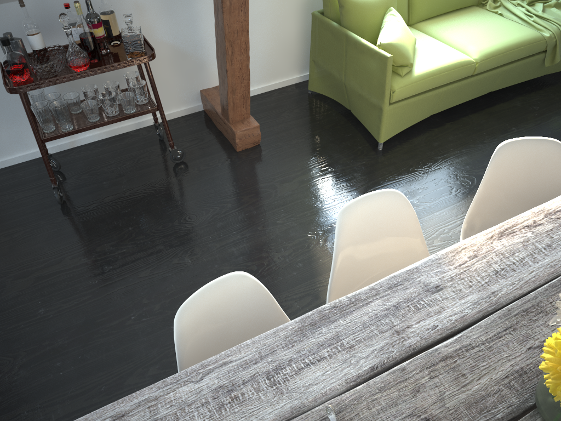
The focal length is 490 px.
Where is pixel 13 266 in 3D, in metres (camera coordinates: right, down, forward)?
(-1.36, 0.29, 2.48)

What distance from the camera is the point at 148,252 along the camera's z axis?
8.24 feet

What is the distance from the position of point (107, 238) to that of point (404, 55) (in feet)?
6.53

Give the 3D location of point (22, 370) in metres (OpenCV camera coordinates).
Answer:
(-1.08, 0.67, 2.04)

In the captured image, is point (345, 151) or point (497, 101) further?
point (497, 101)

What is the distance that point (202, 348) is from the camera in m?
1.32

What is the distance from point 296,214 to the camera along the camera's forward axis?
2685mm

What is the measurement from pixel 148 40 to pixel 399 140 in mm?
1731

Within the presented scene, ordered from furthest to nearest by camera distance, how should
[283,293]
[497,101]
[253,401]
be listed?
[497,101], [283,293], [253,401]

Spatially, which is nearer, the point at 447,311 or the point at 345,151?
the point at 447,311

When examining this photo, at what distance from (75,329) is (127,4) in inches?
74.7

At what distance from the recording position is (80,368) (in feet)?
6.67

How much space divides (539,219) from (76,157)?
2740 millimetres

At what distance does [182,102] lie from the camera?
11.3ft

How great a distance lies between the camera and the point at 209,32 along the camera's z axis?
3.24 metres

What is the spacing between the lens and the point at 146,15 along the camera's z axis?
2.99 metres

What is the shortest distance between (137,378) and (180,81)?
6.83 ft

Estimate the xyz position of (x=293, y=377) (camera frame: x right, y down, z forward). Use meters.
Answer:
(0.03, 0.39, 1.12)

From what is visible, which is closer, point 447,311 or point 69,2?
point 447,311

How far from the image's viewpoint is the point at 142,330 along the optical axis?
2.16m

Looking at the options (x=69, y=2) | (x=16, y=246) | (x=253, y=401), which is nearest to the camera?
(x=253, y=401)

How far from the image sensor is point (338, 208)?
2708 millimetres

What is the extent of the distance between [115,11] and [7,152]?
3.68ft
